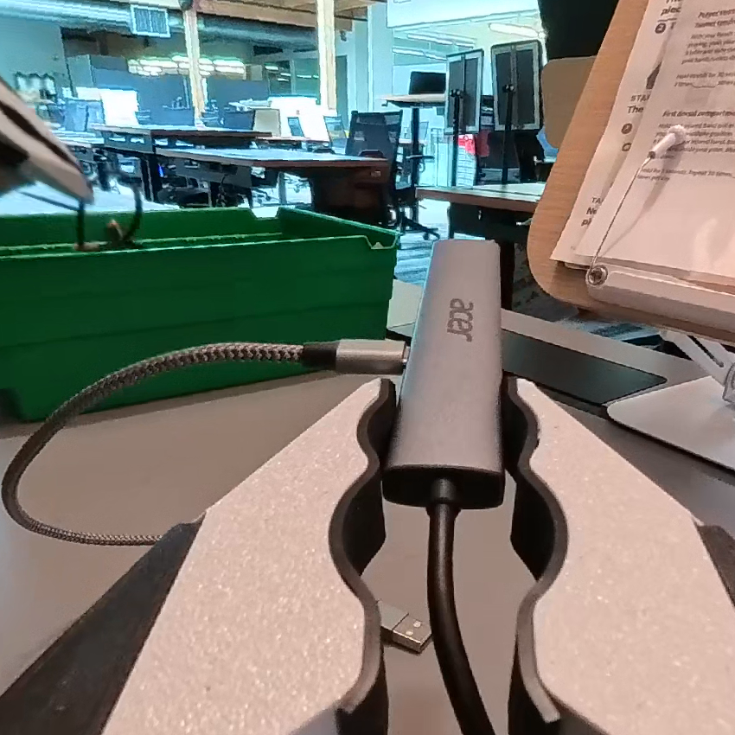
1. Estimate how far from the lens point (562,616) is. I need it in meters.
0.074
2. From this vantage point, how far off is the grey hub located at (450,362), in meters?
0.146
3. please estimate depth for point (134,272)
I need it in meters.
0.454
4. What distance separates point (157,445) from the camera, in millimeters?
427
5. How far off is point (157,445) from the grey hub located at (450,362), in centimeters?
31.6
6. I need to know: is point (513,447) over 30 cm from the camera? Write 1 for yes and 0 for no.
0
